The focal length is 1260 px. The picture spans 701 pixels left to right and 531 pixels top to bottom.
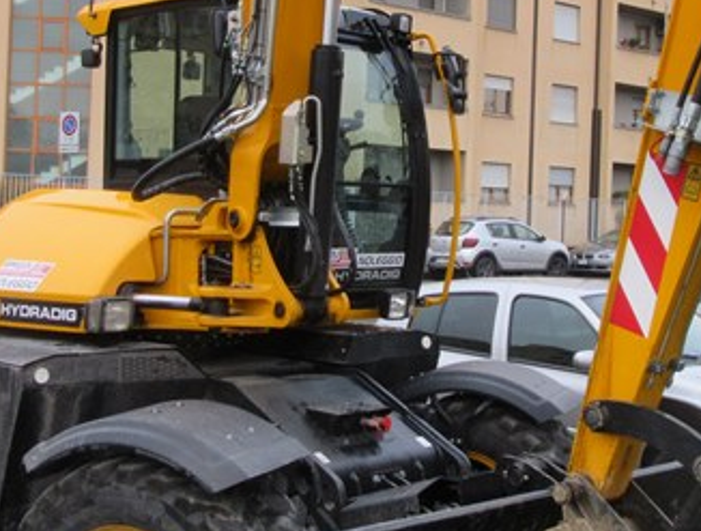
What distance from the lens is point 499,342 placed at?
850 cm

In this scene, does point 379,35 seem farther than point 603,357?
Yes

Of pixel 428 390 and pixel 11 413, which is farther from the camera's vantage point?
pixel 428 390

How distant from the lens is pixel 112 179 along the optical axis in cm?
597

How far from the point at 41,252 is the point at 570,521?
2606 millimetres

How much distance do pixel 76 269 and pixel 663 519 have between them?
2.53 m

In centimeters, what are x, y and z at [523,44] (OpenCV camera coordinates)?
(574, -733, 4102)

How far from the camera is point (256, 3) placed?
198 inches

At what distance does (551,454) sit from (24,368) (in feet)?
7.53

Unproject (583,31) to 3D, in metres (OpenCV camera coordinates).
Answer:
(8.16, -8.19, 43.22)

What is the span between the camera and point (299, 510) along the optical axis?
172 inches

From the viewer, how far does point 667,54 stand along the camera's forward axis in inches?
165

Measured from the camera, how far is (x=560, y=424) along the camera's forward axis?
579cm

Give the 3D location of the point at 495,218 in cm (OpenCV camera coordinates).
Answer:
(422, -138, 3632)

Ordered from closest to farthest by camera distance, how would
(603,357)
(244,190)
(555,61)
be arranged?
(603,357), (244,190), (555,61)

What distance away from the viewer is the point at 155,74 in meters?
5.85

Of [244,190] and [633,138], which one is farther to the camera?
[633,138]

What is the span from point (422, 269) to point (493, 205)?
1360 inches

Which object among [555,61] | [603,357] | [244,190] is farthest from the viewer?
[555,61]

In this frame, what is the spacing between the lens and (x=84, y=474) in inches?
176

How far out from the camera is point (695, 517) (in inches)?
163

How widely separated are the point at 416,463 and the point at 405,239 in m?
1.08

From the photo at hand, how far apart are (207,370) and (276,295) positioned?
1.65 ft
